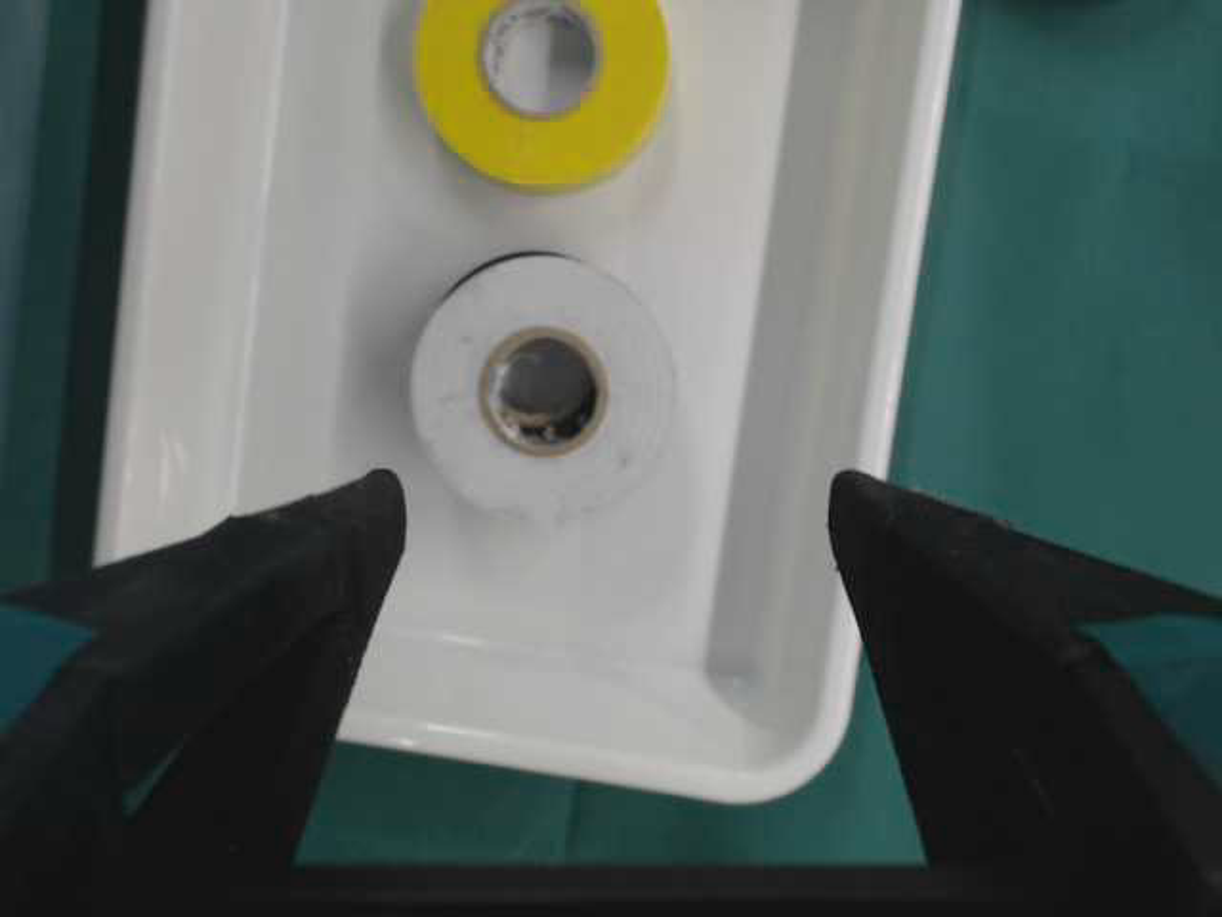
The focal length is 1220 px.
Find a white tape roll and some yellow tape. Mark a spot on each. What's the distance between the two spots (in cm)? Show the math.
White tape roll: pixel (541, 367), depth ≈ 36.3 cm
Yellow tape: pixel (575, 148), depth ≈ 35.6 cm
Gap across the image ≈ 6.5 cm
Depth gap = 36.3 - 35.6 = 0.7 cm
Straight-line distance = sqrt(gap across the image^2 + depth gap^2) = sqrt(6.5^2 + 0.7^2) = 6.5 cm
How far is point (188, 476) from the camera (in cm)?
37.7
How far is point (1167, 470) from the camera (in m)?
0.372
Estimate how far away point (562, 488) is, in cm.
34.8
